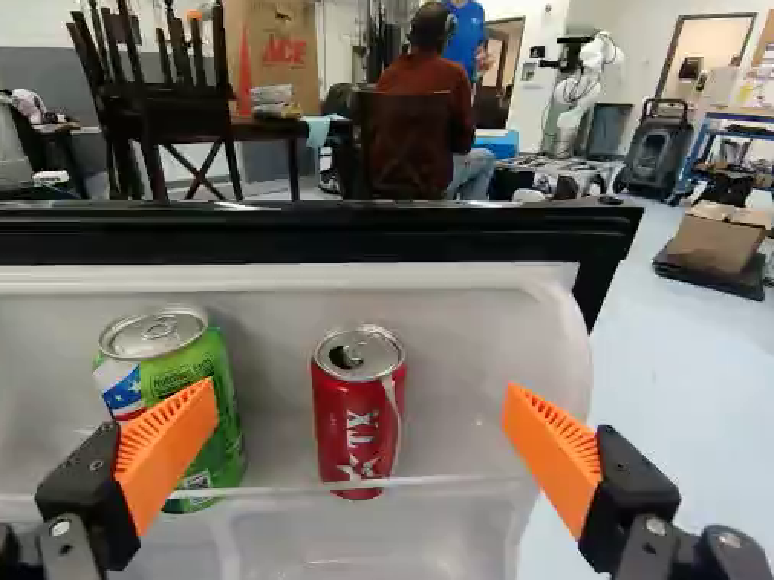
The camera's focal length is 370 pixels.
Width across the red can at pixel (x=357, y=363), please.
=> 5.1 cm
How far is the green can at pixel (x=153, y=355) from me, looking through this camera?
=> 17.4 cm
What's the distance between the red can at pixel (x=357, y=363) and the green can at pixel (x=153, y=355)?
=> 10.2 cm
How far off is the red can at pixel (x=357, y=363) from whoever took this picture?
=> 20.6 cm
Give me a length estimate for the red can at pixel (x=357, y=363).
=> 8.9 cm
